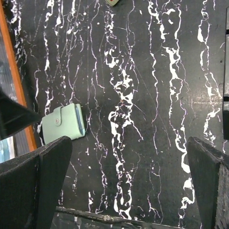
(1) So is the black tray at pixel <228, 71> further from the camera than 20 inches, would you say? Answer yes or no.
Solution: no
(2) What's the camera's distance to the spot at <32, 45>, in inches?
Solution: The spot at <32, 45> sits about 22.4 inches away.
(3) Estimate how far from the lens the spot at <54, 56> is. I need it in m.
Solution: About 0.526 meters from the camera.
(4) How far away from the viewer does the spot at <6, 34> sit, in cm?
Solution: Roughly 59.1 centimeters from the viewpoint.
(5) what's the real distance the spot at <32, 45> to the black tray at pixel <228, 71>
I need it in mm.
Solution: Around 496 millimeters, point to point.
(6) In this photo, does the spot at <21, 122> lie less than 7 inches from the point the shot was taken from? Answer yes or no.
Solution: no
